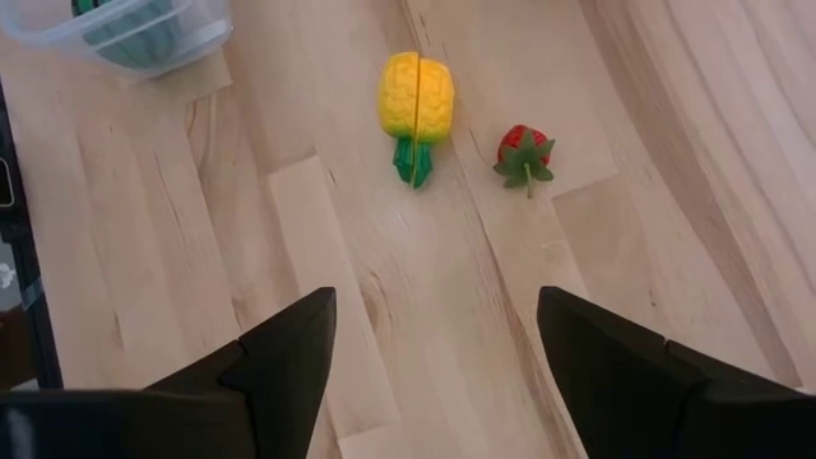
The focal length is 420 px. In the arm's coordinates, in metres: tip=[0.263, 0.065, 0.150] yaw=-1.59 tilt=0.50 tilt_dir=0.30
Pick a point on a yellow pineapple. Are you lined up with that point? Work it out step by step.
Yellow pineapple: at (417, 102)
Spot straight below the gripper: (464, 290)
Error right in the image: about -0.024 m
Error up in the image: about 0.111 m
Image right, in the arm's axes = (cos(yaw), sin(yaw)) = (cos(-1.59), sin(-1.59)) = (-0.019, -1.000)
Image up, in the arm's axes = (-sin(yaw), cos(yaw)) = (1.000, -0.019)
Move = error right * image right + error up * image up = -0.024 * (-0.019, -1.000) + 0.111 * (1.000, -0.019) = (0.111, 0.022) m
New position = tip + move = (0.263, 0.065) + (0.111, 0.022) = (0.374, 0.087) m
Length of the move = sqrt(0.111^2 + 0.022^2) = 0.113 m
Lined up (within 0.02 m)? 0.113 >= 0.02, so no
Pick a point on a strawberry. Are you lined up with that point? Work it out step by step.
Strawberry: at (523, 153)
Spot straight below the gripper: (464, 290)
Error right in the image: about 0.037 m
Error up in the image: about 0.081 m
Image right, in the arm's axes = (cos(yaw), sin(yaw)) = (cos(-1.59), sin(-1.59)) = (-0.019, -1.000)
Image up, in the arm's axes = (-sin(yaw), cos(yaw)) = (1.000, -0.019)
Move = error right * image right + error up * image up = 0.037 * (-0.019, -1.000) + 0.081 * (1.000, -0.019) = (0.080, -0.039) m
New position = tip + move = (0.263, 0.065) + (0.080, -0.039) = (0.343, 0.026) m
Length of the move = sqrt(0.080^2 + (-0.039)^2) = 0.089 m
Lined up (within 0.02 m)? 0.089 >= 0.02, so no
